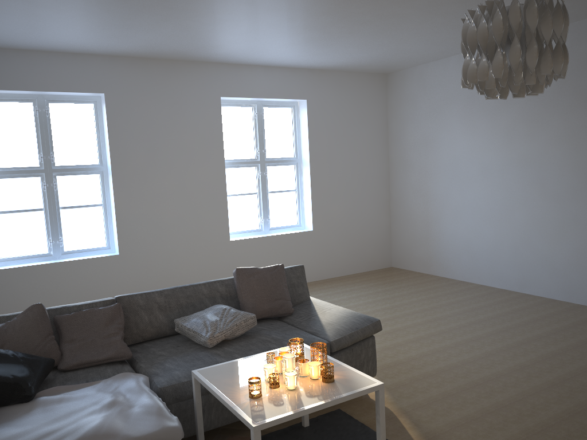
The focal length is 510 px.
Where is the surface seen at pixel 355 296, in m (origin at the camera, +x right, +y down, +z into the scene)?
(0.72, 0.80, 5.94)

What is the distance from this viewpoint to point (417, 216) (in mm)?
7003

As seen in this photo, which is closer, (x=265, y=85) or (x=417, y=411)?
(x=417, y=411)

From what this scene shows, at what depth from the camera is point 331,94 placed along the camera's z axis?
6778 millimetres

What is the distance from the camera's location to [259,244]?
638 centimetres

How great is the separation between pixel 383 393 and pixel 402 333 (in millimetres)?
2273

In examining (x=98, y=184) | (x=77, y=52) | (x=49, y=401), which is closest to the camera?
(x=49, y=401)

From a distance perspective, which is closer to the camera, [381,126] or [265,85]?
[265,85]

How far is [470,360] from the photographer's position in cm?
385

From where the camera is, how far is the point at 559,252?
17.4 feet

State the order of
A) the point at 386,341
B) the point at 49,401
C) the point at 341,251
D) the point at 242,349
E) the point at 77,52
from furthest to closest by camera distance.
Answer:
the point at 341,251
the point at 77,52
the point at 386,341
the point at 242,349
the point at 49,401

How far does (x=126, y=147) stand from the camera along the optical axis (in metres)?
5.47

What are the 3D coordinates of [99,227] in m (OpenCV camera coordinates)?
(-2.15, -0.01, 5.63)

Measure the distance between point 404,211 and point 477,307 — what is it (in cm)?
228

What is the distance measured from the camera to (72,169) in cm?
540

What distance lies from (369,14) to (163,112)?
2528 mm

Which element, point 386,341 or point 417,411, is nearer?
point 417,411

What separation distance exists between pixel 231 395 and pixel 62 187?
13.0 feet

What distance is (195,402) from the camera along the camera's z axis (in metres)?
2.62

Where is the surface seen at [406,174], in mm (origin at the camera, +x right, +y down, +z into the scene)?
(1581, -749, 7100)

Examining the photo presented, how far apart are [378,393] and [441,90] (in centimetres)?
501

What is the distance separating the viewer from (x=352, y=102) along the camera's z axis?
6.97m

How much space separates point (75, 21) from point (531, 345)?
14.8 feet
